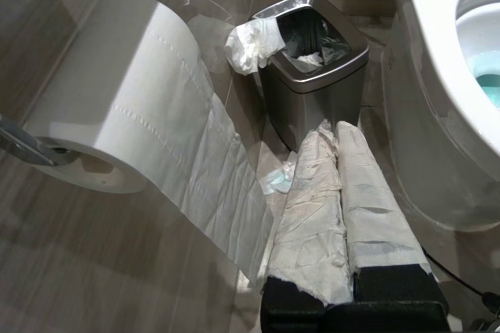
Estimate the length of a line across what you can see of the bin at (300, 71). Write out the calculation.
Physical span ≈ 23.1 cm
Edge pixels: (261, 85), (368, 49)
Span in pixels = √((368 − 261)² + (85 − 49)²) = 113 px
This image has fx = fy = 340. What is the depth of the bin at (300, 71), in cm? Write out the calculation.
Depth = focal length × physical span / span in pixels = 340 × 23.1 / 113 = 69.5 cm
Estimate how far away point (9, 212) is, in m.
0.216
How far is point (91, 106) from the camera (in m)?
0.164
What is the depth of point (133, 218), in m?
0.350
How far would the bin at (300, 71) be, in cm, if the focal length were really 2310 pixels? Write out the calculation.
Depth = focal length × physical span / span in pixels = 2310 × 23.1 / 113 = 472.2 cm
